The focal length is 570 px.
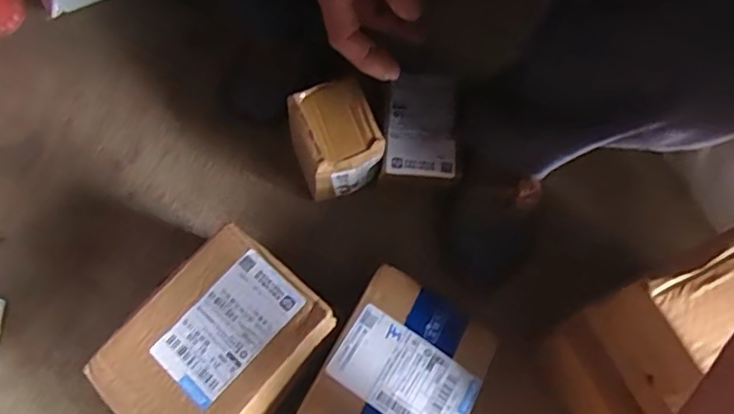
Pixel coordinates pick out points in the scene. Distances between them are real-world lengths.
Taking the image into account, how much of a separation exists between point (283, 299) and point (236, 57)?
0.33 meters

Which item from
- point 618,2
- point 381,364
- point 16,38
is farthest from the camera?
point 16,38

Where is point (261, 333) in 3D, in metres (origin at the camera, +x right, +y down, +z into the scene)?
(-0.098, 0.115, 0.532)

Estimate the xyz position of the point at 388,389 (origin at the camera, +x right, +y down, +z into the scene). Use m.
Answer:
(0.018, 0.164, 0.536)

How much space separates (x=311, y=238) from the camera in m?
0.67

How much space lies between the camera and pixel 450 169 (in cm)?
62.3

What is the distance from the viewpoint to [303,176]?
0.68 m

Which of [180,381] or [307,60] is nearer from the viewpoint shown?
[180,381]

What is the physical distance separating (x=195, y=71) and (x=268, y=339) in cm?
35.6

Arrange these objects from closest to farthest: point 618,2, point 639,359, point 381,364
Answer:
point 618,2, point 639,359, point 381,364

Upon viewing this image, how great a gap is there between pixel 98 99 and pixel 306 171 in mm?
283

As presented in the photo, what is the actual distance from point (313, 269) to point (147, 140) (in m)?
0.25

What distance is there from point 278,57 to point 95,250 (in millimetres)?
309

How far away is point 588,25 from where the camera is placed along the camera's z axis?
1.374ft

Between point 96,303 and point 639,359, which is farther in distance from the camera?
point 96,303

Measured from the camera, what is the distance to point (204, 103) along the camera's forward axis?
691mm

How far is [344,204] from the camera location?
0.67 m

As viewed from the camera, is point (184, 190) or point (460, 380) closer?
point (460, 380)

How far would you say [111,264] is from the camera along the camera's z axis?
635mm

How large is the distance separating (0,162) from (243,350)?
37.9cm

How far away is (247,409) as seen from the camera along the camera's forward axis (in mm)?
509

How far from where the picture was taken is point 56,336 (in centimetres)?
59.4

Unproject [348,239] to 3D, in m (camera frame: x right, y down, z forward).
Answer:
(-0.024, 0.037, 0.668)
